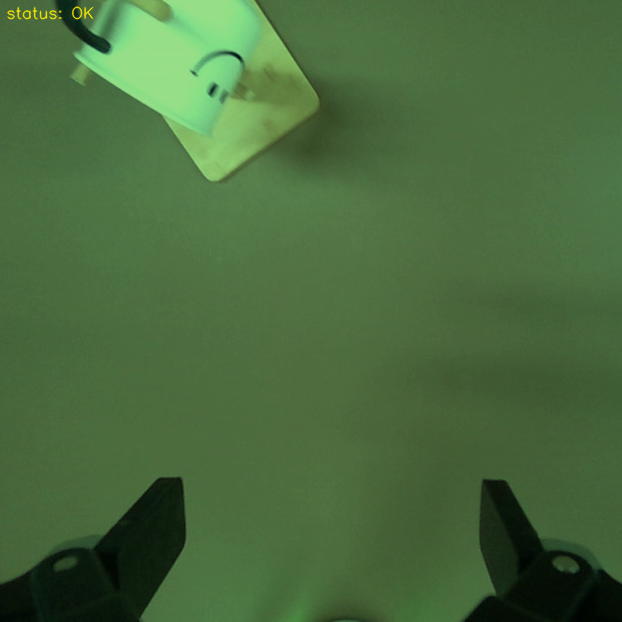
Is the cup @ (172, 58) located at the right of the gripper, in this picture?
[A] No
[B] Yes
[A] No
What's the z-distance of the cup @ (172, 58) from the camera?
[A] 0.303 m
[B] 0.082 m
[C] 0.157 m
[A] 0.303 m
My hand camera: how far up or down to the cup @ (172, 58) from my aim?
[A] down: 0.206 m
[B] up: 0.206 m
[B] up: 0.206 m
